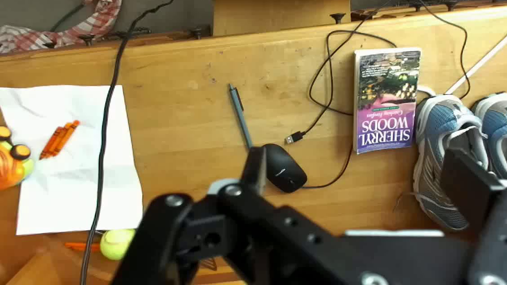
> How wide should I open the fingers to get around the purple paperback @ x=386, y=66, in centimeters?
about 10.4 centimeters
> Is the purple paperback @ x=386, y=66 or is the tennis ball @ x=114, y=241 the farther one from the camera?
the tennis ball
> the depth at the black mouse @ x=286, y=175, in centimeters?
about 58.7 centimeters
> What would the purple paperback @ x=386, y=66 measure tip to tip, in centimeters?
about 17.0 centimeters
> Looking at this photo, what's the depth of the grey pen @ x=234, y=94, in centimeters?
about 55.3 centimeters
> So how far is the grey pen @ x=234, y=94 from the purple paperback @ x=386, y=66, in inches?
about 9.8 inches
